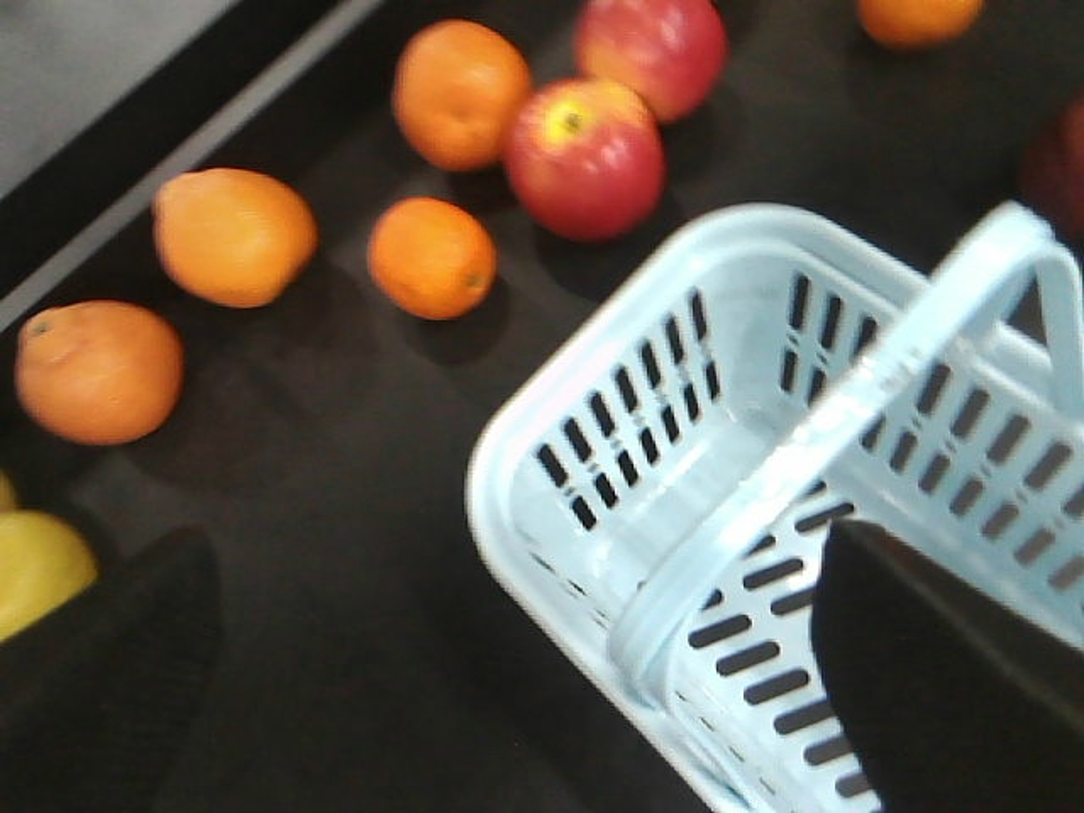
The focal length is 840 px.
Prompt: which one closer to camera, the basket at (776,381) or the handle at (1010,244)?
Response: handle

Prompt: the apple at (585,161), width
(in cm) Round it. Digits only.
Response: 9

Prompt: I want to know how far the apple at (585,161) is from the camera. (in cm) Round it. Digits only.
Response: 47

